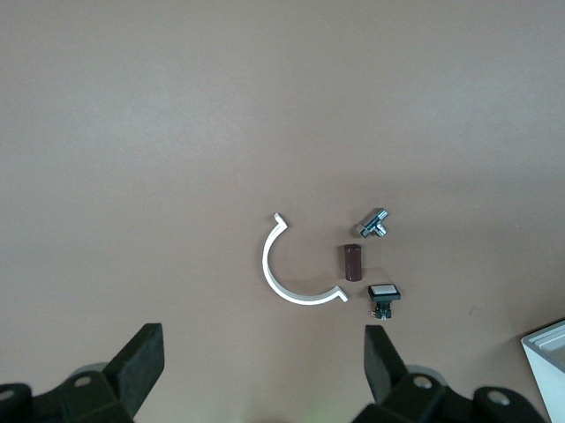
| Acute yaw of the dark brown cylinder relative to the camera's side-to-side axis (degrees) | 88 |
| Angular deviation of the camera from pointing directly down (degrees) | 10 |
